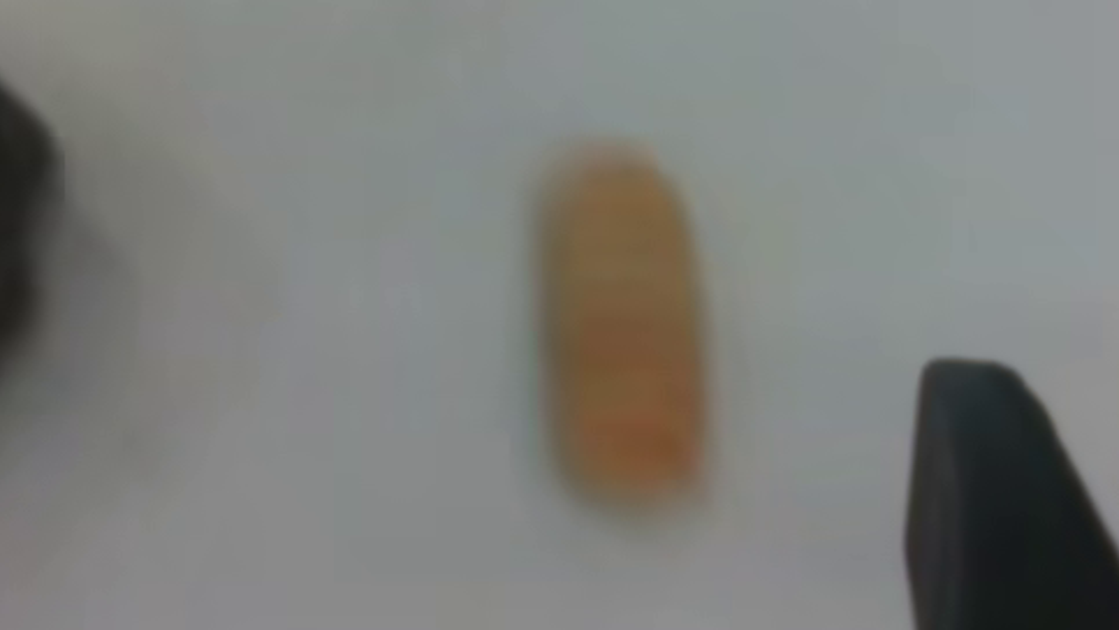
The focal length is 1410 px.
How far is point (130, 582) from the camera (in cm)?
50.7
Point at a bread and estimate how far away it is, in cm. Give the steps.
Pixel: (622, 320)
Edges: (546, 330), (703, 321)
Apparent span = sqrt((703 - 546)^2 + (330 - 321)^2) = 157 px
True span: about 6.0 cm
Distance from the camera = focal length * true span / apparent span = 1410 * 6.0 / 157 = 53.9 cm
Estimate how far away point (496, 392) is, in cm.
54.6
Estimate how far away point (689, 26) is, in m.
0.665
